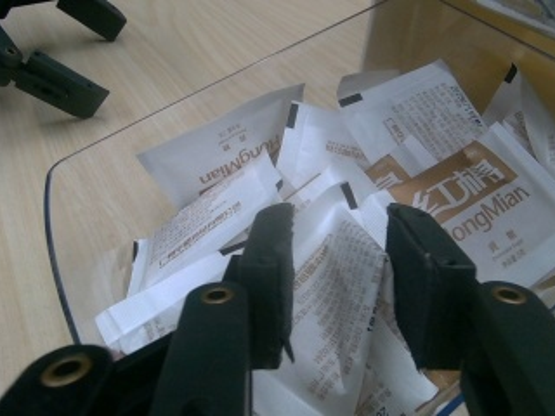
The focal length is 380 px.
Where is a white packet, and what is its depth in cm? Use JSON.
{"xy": [189, 163], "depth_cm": 14.5}
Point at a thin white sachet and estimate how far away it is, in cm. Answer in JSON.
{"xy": [207, 224], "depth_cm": 13.2}
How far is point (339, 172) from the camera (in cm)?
13.2
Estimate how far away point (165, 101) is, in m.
0.240
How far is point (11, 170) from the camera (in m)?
0.196
